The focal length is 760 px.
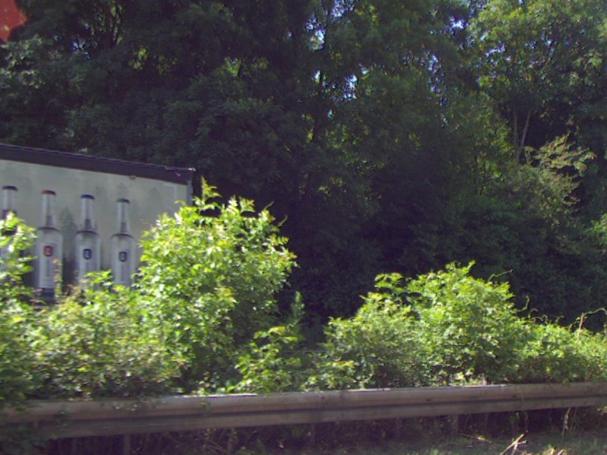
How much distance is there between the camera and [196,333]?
7316 mm

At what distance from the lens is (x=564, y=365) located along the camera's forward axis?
9.15m

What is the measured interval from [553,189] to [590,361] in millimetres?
27742

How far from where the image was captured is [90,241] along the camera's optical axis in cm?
1372

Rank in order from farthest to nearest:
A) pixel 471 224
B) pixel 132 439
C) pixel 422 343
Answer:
1. pixel 471 224
2. pixel 422 343
3. pixel 132 439

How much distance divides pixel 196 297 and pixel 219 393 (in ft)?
4.40

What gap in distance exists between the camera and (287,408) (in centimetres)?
716

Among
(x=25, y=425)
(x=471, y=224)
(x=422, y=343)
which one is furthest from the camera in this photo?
(x=471, y=224)

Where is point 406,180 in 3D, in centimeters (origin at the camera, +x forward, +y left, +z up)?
(3281, -432, 185)

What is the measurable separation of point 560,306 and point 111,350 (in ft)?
104

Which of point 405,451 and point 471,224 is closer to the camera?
point 405,451

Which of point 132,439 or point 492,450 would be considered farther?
point 492,450

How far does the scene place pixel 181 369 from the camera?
7098 mm

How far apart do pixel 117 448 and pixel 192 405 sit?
0.78 metres

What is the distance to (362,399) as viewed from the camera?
25.2ft

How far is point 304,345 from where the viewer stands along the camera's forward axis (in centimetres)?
986

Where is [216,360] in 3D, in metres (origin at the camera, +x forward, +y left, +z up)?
(7.37, 0.85, -1.25)

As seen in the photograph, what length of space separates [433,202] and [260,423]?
2353 centimetres

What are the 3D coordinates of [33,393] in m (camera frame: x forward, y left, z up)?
(5.94, 2.17, -1.28)

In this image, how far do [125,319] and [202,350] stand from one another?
0.83 m

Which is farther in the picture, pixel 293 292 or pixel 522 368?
pixel 522 368

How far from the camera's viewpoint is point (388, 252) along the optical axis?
105 feet

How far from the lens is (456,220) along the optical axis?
32787 mm
